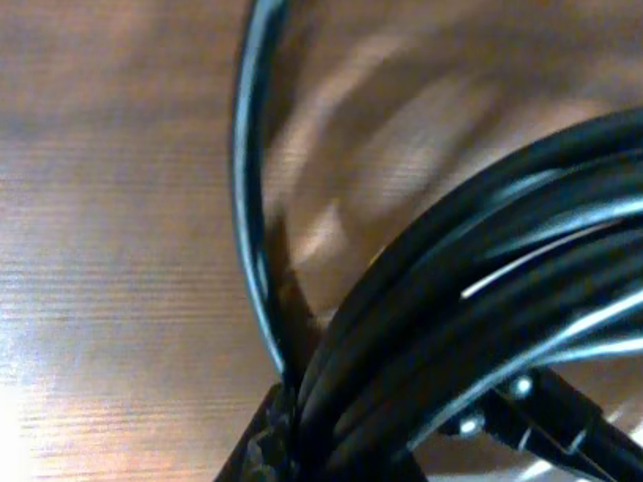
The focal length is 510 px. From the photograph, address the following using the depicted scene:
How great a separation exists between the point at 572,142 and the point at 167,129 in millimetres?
64

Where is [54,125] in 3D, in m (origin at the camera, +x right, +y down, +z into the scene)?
(-0.043, -0.019, 0.083)

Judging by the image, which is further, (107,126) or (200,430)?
(200,430)

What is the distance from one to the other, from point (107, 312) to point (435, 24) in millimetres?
78

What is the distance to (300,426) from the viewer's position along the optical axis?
8.1 cm

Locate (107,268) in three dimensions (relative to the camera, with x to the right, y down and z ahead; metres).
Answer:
(-0.038, 0.005, 0.092)

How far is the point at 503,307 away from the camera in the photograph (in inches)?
2.48

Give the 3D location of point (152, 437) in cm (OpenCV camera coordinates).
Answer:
(-3.4, 4.0, 10.5)

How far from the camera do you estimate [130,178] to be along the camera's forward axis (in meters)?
0.09

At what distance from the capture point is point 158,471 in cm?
10.8

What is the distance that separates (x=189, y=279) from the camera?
0.10 m

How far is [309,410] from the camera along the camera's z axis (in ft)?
0.27

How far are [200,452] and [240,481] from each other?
5.0 cm

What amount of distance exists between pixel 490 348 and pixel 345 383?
23 mm

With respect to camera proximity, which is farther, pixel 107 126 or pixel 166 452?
pixel 166 452

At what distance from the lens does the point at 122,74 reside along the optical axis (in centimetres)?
8.2

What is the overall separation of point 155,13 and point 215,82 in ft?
0.04

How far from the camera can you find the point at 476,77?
8.9 centimetres

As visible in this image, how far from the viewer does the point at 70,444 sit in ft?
0.34
